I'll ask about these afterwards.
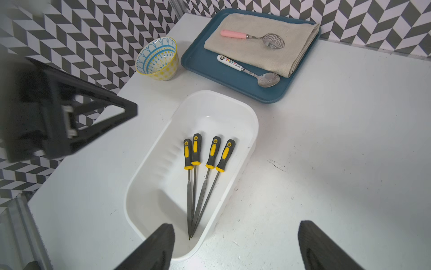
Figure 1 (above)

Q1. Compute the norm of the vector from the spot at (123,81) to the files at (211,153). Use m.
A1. 0.461m.

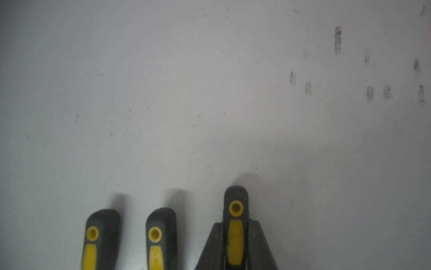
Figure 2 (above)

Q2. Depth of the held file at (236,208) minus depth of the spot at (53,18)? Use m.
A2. -0.058m.

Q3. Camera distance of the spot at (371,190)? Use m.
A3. 0.095m.

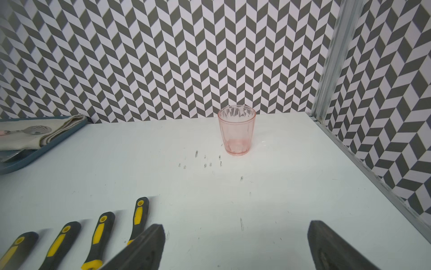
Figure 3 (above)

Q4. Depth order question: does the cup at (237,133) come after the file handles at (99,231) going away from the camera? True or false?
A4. True.

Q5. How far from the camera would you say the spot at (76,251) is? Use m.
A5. 0.187m.

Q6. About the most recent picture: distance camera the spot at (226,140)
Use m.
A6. 0.300m.

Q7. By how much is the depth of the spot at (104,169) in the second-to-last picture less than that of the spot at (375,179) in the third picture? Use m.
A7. 0.199m.

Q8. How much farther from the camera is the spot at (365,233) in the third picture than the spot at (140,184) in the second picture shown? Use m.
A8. 0.084m.

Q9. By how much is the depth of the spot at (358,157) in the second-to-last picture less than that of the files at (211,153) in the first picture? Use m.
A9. 0.199m.

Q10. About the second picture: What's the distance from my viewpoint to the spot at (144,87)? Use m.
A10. 0.124m.

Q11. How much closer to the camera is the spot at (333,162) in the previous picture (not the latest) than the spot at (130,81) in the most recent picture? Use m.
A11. 0.316m.

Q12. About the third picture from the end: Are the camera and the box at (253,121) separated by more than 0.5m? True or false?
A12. False.

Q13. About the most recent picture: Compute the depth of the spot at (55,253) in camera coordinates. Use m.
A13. 0.177m.

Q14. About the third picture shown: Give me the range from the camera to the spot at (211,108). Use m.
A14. 0.465m.

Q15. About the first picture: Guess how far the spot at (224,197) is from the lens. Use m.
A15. 0.216m.

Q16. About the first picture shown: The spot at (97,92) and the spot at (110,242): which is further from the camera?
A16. The spot at (110,242).

